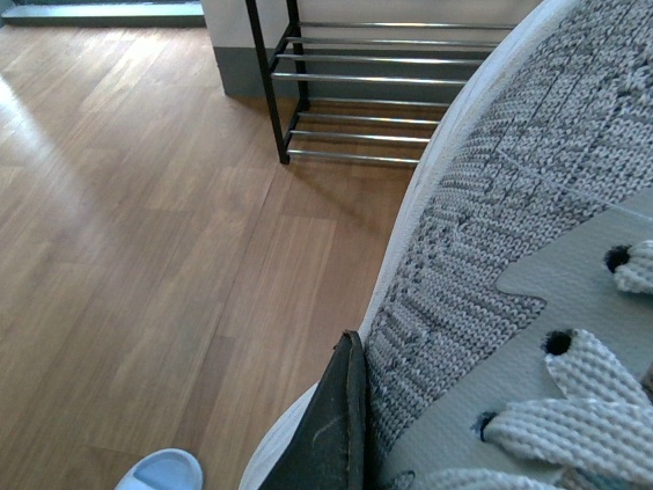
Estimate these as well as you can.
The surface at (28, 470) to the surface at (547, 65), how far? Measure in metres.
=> Close to 0.695 metres.
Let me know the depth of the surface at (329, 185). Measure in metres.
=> I'd estimate 0.829 metres.
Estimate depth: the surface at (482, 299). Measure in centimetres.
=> Looks like 7.2 centimetres.
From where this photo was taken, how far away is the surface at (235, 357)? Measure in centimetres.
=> Approximately 62.2 centimetres.
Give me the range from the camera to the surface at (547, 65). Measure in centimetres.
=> About 9.0 centimetres.
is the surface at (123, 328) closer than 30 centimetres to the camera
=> No.
